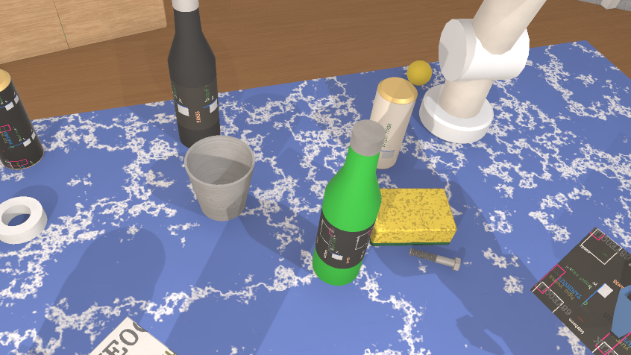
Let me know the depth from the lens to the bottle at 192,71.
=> About 61.6 centimetres.
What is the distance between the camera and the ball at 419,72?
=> About 83.8 centimetres.
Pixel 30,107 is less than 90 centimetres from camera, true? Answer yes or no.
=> No.
